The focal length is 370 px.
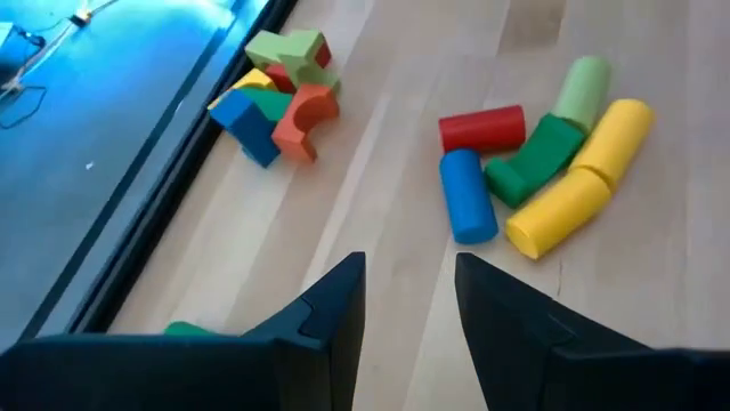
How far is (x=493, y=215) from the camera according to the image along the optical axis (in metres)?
0.240

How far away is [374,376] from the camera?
232 millimetres

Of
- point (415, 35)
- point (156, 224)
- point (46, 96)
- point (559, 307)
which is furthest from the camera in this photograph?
point (46, 96)

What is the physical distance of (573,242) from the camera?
24.0 centimetres

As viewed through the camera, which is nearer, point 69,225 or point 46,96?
point 69,225

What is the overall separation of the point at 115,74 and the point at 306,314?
248.9 cm

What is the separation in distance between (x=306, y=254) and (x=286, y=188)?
6.4cm

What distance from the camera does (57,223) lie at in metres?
1.589

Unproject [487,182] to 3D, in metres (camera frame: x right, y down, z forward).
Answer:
(0.084, -0.019, 0.260)

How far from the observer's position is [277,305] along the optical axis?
0.882ft

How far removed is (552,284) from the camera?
0.760ft

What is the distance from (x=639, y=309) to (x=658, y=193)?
3.19 inches

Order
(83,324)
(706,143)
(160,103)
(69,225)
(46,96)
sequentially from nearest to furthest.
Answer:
(706,143), (83,324), (69,225), (160,103), (46,96)

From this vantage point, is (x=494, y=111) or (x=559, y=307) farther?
(x=494, y=111)

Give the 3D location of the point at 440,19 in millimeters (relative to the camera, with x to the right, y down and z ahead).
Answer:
(71, -186, 362)

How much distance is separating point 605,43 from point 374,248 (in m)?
0.255

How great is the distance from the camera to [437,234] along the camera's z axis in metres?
0.265

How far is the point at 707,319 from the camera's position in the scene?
0.205 m

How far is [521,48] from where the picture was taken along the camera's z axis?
32.2cm

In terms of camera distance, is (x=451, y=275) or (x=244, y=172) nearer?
(x=451, y=275)

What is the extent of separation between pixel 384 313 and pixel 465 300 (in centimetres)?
16.0

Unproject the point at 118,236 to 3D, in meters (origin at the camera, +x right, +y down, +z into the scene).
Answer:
(-0.215, 0.024, 0.314)

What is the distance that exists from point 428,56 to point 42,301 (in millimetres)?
1758
